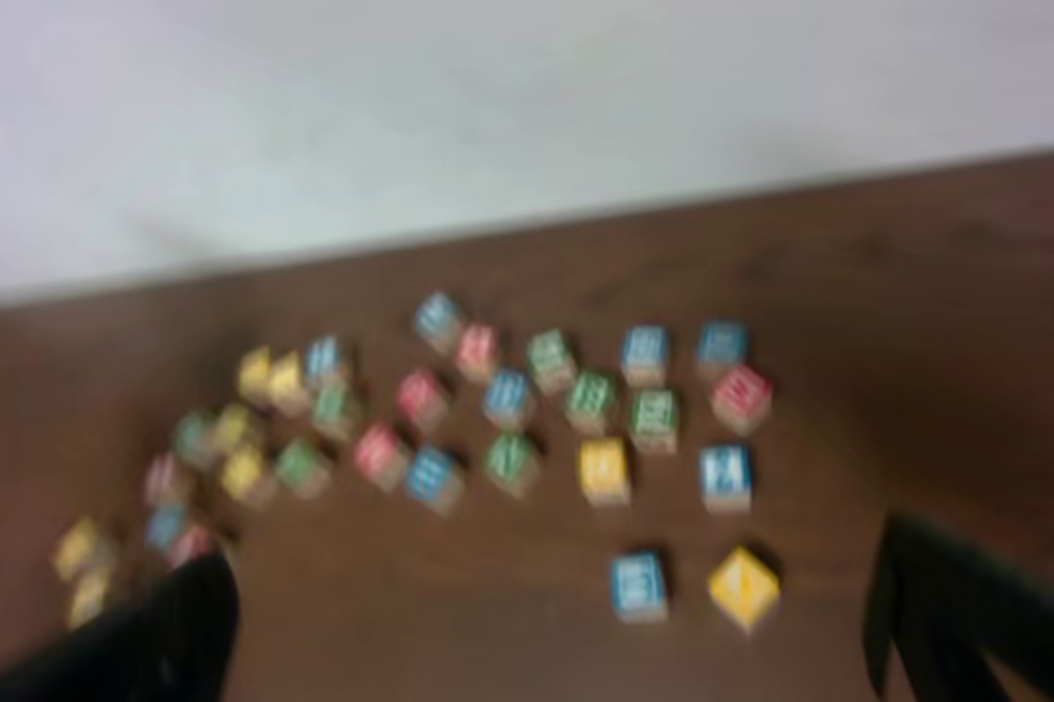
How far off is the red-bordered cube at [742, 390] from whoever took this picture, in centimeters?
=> The depth is 44.1 centimeters.
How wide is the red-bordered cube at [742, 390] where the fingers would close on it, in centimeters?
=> Maybe 4.3 centimeters.
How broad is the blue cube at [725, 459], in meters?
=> I'd estimate 0.031 meters.
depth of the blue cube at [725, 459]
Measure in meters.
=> It's 0.420 meters away.
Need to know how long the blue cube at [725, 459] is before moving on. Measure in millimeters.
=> Best guess, 45 millimeters.
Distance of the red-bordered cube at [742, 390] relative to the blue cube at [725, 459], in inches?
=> Approximately 2.1 inches.
